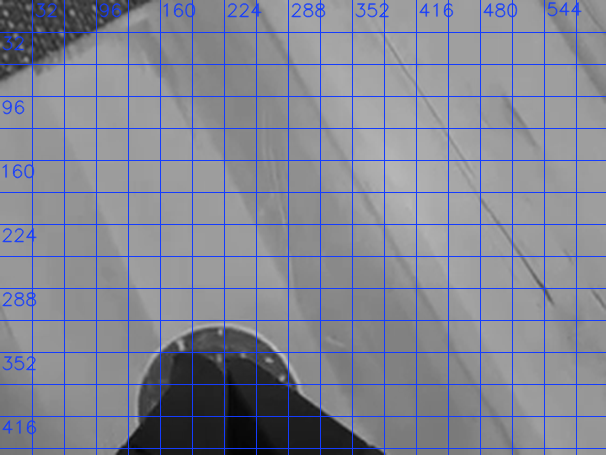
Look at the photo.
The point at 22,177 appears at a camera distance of 0.229 meters.
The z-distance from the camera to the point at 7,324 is 0.219 meters.
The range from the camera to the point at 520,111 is 0.241 meters.
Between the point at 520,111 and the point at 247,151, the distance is 0.087 meters.
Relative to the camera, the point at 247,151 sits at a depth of 0.235 meters.
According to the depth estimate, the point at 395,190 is 0.234 meters from the camera.
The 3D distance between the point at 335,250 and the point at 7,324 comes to 0.110 meters.
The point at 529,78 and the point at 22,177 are 0.169 meters apart.
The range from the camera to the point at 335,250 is 0.229 meters.
